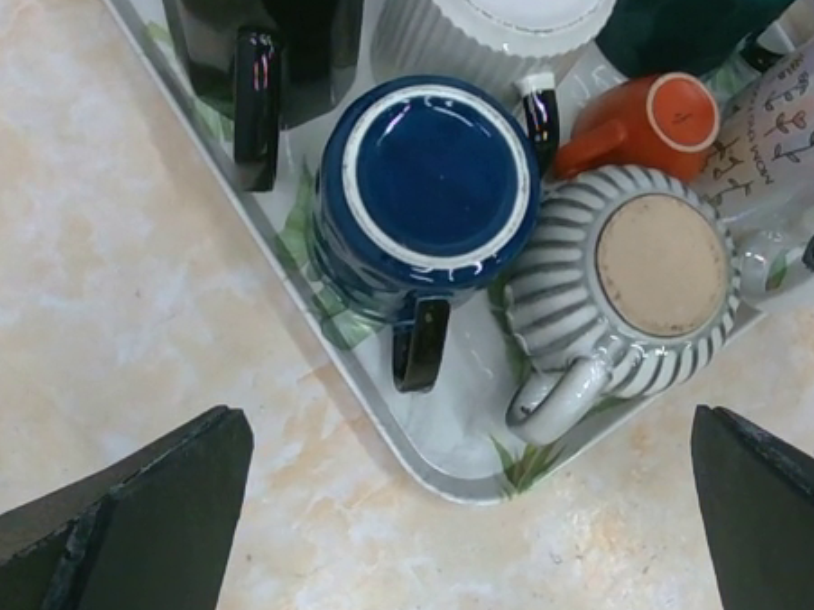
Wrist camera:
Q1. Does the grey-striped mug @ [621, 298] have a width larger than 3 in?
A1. Yes

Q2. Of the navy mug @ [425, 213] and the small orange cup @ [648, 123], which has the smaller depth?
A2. navy mug

